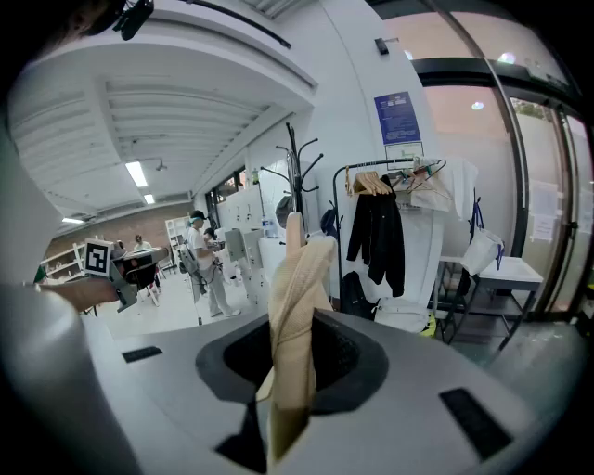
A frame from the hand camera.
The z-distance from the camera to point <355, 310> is 1.10 m.
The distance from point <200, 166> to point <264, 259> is 3.04 m.
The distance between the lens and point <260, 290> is 1.86 m.
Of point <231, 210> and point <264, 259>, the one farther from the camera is point <231, 210>.
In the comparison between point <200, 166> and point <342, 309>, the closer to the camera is point <342, 309>.
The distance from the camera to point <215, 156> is 2.45 m.
